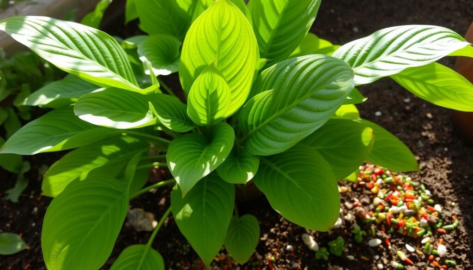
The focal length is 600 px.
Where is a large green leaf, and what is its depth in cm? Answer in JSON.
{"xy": [294, 102], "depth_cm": 83.9}
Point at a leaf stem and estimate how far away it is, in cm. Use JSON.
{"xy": [148, 136], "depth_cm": 98.8}
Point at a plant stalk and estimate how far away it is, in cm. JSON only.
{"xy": [152, 187], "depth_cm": 100.4}
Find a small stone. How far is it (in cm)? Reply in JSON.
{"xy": [141, 219], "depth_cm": 108.7}
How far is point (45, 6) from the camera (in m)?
1.268
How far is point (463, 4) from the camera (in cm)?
142.5
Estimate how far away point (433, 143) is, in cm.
117.0
